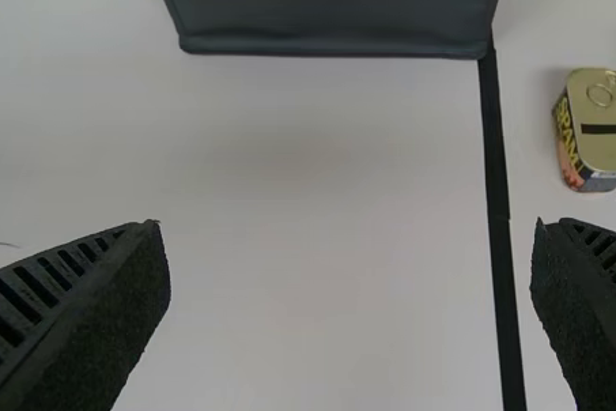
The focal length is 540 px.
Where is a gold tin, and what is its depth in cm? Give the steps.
Pixel: (600, 146)
Opposite edges: (581, 70), (610, 190)
Size in the image = √((610 − 581)² + (190 − 70)²) = 123 px
Physical size ≈ 10.8 cm
Distance = focal length × physical size / size in the image = 540 × 10.8 / 123 = 47.4 cm
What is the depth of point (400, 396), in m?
0.402
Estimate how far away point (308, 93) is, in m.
0.500
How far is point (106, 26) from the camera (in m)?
0.522
